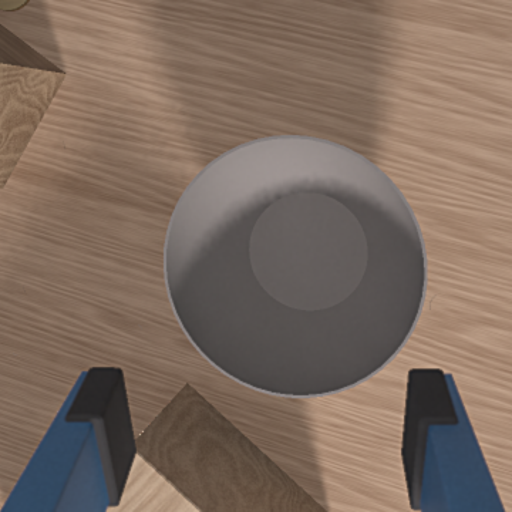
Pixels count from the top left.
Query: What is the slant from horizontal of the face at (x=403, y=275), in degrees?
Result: 59
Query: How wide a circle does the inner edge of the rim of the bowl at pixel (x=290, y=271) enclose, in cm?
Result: 8.8
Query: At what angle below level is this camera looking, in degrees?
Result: 72
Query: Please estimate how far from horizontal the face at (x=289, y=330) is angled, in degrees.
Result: 51
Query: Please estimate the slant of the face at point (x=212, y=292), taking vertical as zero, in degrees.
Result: 33
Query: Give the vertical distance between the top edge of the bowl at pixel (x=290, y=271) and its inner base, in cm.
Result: 3.5
